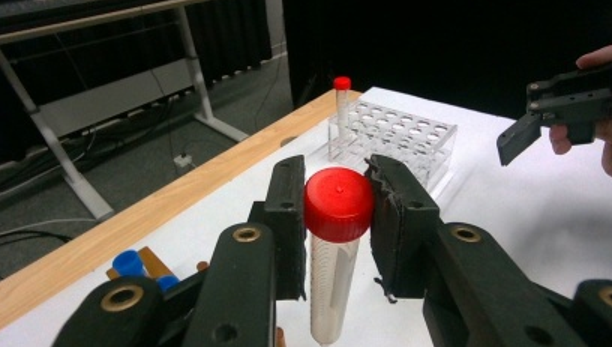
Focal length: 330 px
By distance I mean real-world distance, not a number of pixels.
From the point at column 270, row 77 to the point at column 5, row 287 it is 228 centimetres.
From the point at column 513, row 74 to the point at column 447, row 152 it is 61 centimetres.
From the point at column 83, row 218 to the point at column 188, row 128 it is 76 centimetres.
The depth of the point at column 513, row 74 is 85 centimetres.
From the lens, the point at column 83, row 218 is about 136 centimetres away.
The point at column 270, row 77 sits 249 centimetres from the camera.
